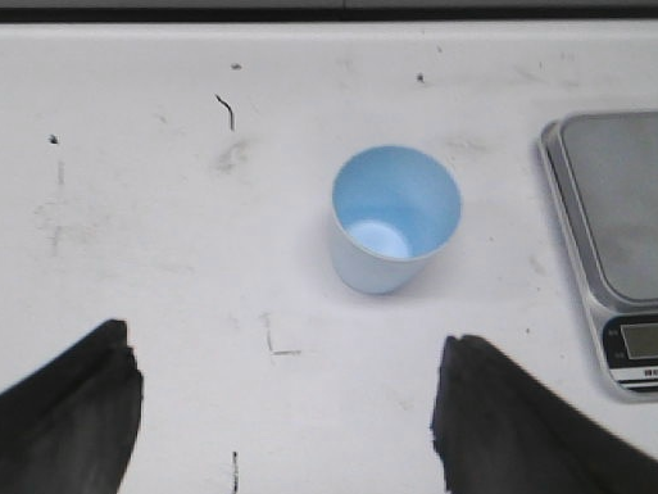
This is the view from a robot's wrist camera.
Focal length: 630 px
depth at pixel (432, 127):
19 inches
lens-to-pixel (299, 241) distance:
17 inches
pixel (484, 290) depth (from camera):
17 inches
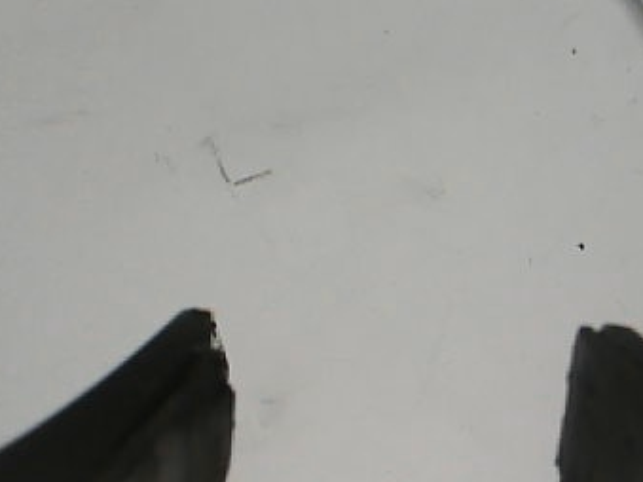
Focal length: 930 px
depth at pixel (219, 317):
15 inches
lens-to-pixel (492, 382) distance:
14 inches
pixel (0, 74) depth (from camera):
17 inches
